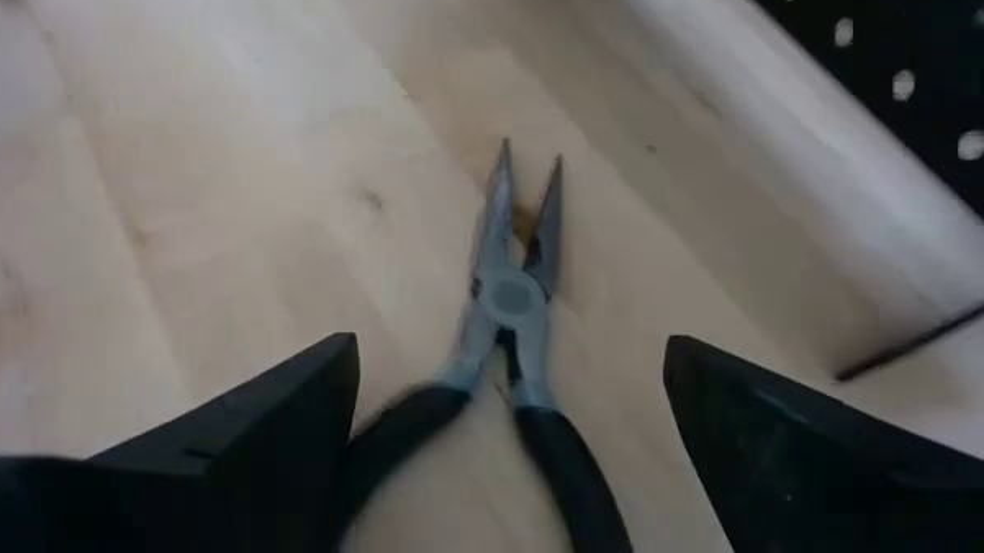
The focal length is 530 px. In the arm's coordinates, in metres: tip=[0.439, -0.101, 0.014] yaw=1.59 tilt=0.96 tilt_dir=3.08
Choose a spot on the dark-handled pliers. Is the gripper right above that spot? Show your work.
Dark-handled pliers: at (505, 321)
Going straight down, the gripper lands at: (504, 368)
Gap right in the image: about 0.000 m
Gap up in the image: about 0.010 m
Image right, in the arm's axes = (cos(yaw), sin(yaw)) = (cos(1.59), sin(1.59)) = (-0.019, 1.000)
Image up, in the arm's axes = (-sin(yaw), cos(yaw)) = (-1.000, -0.019)
Move = gap right * image right + gap up * image up = 0.000 * (-0.019, 1.000) + 0.010 * (-1.000, -0.019) = (-0.010, 0.000) m
Goal = tip + move = (0.439, -0.101) + (-0.010, 0.000) = (0.429, -0.101) m
Distance to move = sqrt((-0.010)^2 + 0.000^2) = 0.010 m
Lined up (within 0.02 m)? 0.010 < 0.02, so yes
